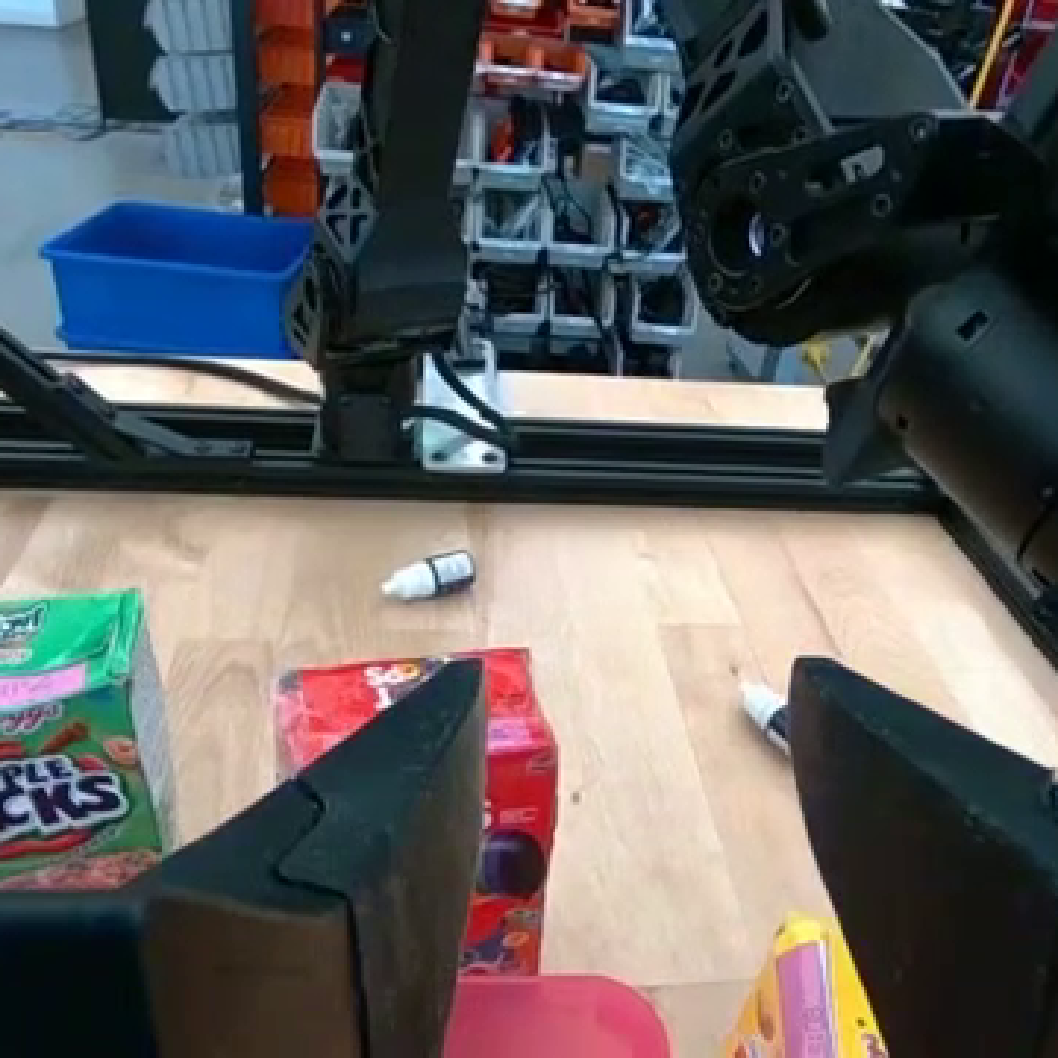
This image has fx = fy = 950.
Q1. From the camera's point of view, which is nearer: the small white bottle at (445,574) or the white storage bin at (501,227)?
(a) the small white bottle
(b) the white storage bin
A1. a

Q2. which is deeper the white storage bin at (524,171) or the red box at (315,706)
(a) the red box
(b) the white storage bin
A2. b

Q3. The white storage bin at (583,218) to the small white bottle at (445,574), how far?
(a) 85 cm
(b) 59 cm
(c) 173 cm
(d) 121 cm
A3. c

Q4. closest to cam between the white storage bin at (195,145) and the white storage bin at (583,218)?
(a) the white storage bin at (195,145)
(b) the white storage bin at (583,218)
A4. b

